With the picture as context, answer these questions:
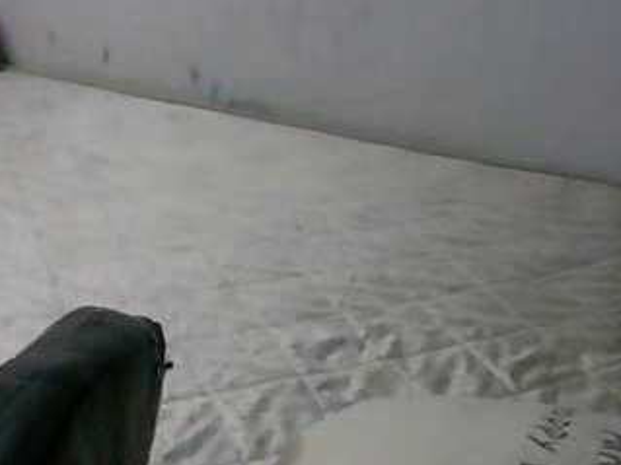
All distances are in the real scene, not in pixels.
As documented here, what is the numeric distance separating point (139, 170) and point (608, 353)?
0.710m

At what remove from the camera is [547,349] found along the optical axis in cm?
82.4

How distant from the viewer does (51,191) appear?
1.105 meters

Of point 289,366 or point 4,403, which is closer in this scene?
point 4,403

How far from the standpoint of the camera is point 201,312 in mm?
861

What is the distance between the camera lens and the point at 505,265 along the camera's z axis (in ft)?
3.216

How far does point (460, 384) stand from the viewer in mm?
767

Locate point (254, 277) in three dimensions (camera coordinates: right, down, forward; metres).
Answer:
(-0.064, 0.053, 0.930)

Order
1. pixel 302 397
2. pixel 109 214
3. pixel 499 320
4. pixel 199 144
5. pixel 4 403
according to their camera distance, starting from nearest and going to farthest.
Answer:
1. pixel 4 403
2. pixel 302 397
3. pixel 499 320
4. pixel 109 214
5. pixel 199 144

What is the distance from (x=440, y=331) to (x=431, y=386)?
0.098 meters

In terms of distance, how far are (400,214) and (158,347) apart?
1009mm

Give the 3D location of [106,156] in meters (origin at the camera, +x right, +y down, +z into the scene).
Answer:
(-0.305, -0.112, 1.227)

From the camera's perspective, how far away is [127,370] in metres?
0.089

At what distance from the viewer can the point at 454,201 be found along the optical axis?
114.7 cm

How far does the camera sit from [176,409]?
716 millimetres

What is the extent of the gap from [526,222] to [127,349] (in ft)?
3.446

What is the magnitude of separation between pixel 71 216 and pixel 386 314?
1.441 feet

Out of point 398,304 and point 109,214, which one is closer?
point 398,304

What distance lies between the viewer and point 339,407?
72.8 centimetres

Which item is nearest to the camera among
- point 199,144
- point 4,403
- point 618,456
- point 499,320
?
point 4,403

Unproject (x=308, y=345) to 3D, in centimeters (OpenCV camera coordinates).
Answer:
(-0.1, 11.7, 81.5)

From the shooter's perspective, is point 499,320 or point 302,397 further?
point 499,320
